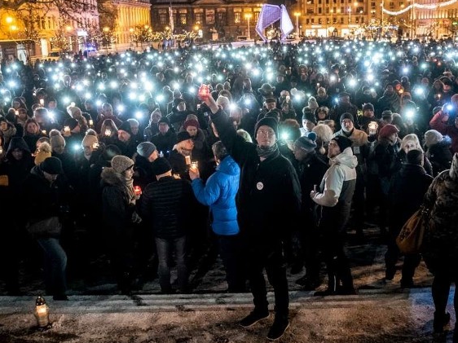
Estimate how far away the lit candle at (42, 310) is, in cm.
469.1
